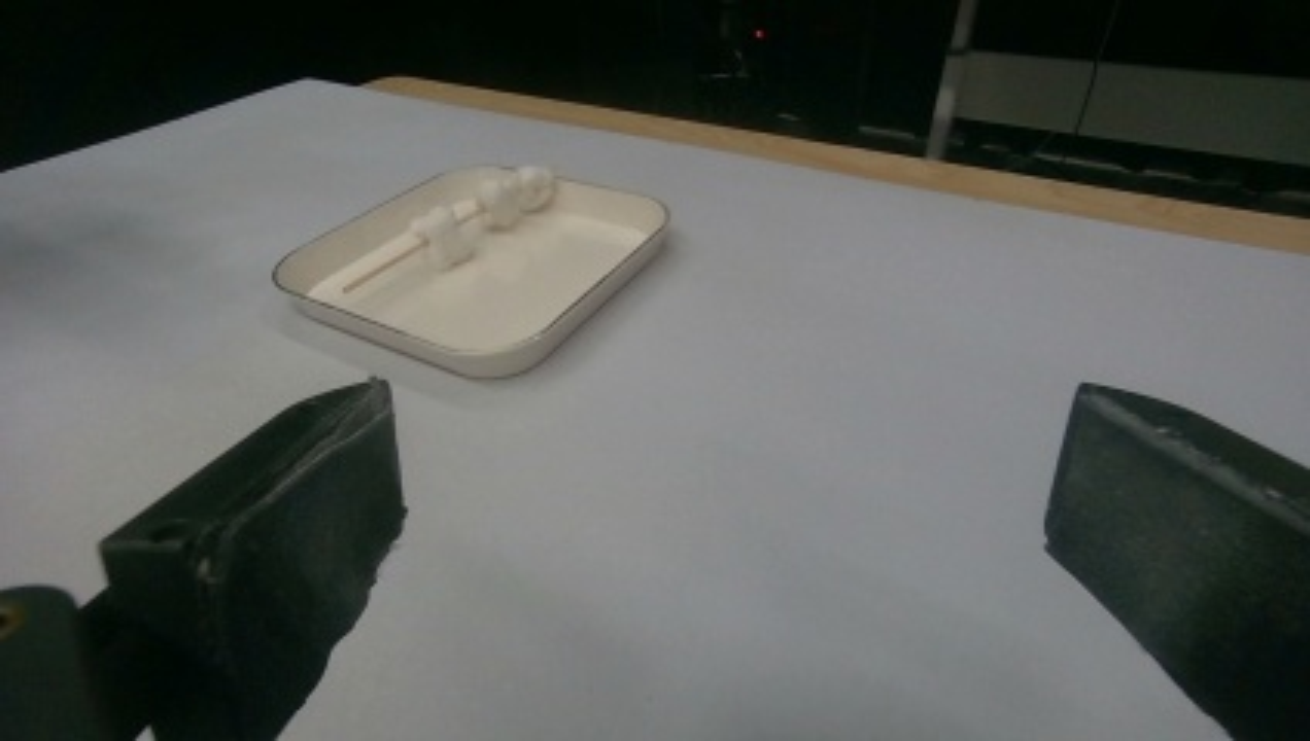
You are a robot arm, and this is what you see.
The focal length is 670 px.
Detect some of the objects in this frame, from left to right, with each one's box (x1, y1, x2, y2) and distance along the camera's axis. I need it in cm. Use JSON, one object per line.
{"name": "white rectangular tray", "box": [272, 167, 667, 377], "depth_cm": 32.0}
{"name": "white skewer", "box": [343, 167, 556, 293], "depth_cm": 37.8}

